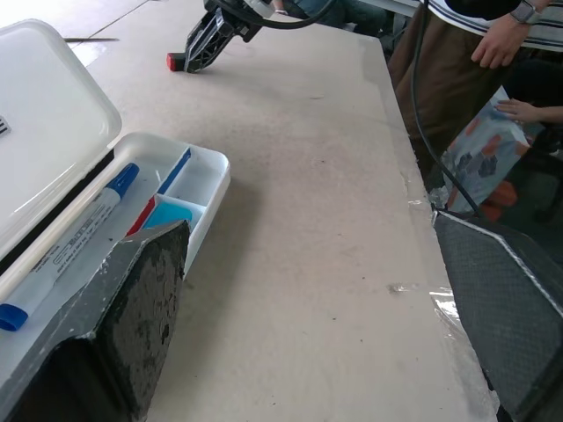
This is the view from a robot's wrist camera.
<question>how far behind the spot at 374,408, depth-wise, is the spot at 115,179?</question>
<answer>2.8 in</answer>
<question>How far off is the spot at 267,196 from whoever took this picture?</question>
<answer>10.3 in</answer>
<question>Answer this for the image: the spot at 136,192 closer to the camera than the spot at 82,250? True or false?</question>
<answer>False</answer>
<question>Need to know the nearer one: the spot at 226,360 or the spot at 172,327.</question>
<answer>The spot at 172,327</answer>
